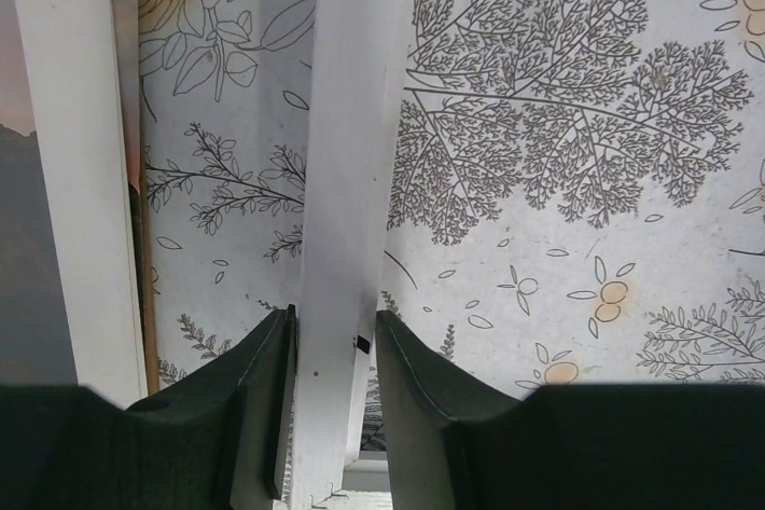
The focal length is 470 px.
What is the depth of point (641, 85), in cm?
13.8
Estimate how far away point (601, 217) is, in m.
0.153
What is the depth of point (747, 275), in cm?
16.2
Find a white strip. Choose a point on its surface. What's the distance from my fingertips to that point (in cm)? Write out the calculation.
Where the fingertips would meet: at (334, 314), depth: about 14.9 cm
White strip: at (65, 19), depth: about 12.7 cm
Ahead = object depth - fingertip depth = 12.7 - 14.9 = -2.2 cm
Right of the fingertips: about -7.4 cm
Down from the fingertips: about -8.4 cm
Total distance = sqrt(ahead^2 + right^2 + down^2) = sqrt((-2.2)^2 + (-7.4)^2 + (-8.4)^2) = 11.4 cm
